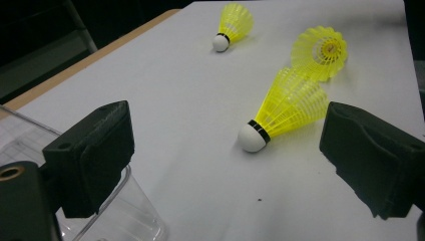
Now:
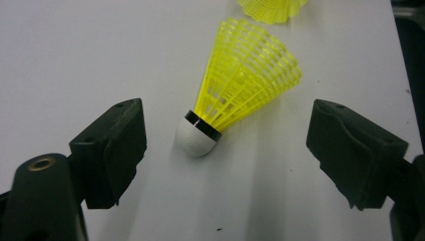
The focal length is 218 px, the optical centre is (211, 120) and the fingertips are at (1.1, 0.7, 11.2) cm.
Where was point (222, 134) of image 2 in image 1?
[271, 139]
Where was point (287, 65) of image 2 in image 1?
[319, 96]
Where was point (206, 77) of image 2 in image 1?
[265, 100]
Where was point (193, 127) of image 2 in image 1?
[252, 128]
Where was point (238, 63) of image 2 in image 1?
[287, 92]
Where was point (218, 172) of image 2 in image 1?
[263, 165]
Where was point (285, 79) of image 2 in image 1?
[318, 106]
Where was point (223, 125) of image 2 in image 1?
[272, 131]
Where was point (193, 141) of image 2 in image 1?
[251, 137]
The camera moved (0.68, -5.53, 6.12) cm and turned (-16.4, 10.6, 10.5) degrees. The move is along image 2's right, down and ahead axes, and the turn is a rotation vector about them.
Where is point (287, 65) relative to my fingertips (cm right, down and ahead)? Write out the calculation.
In image 1: (319, 96)
Lens distortion: small
With the camera's turn undone = (319, 96) rotated by (16.4, -10.6, -10.5) degrees = (267, 17)
Parallax in y = 17 − 65 = -48 px
Pixels from centre = 17 − 120 = -103 px
Depth = (focal length × move down − pixels from centre × move ahead) / parallax = (218 × (-5.53) − (-103) × 6.12) / (-48) = (-1205.54 − (-630.36)) / (-48) = -575.18 / (-48) = 12.0 cm
Right of the camera = (x − centre x) × depth / focal length = (287 − 211) × 12.0 / 218 = 4.2 cm
Down from the camera = (y − centre y) × depth / focal length = (65 − 120) × 12.0 / 218 = -3.0 cm
Offset = (right, down, depth) − fingertips = (4.2, -3.0, 12.0) − (1.1, 0.7, 11.2) = (3.1, -3.7, 0.8) cm
Between the fingers? no
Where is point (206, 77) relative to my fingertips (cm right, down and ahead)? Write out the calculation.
In image 1: (265, 100)
Lens distortion: small
With the camera's turn undone = (265, 100) rotated by (16.4, -10.6, -10.5) degrees = (215, 29)
Parallax in y = 29 − 77 = -48 px
Pixels from centre = 29 − 120 = -91 px
Depth = (focal length × move down − pixels from centre × move ahead) / parallax = (218 × (-5.53) − (-91) × 6.12) / (-48) = (-1205.54 − (-556.92)) / (-48) = -648.62 / (-48) = 13.5 cm
Right of the camera = (x − centre x) × depth / focal length = (206 − 211) × 13.5 / 218 = -0.3 cm
Down from the camera = (y − centre y) × depth / focal length = (77 − 120) × 13.5 / 218 = -2.7 cm
Offset = (right, down, depth) − fingertips = (-0.3, -2.7, 13.5) − (1.1, 0.7, 11.2) = (-1.4, -3.4, 2.3) cm
Between the fingers? no
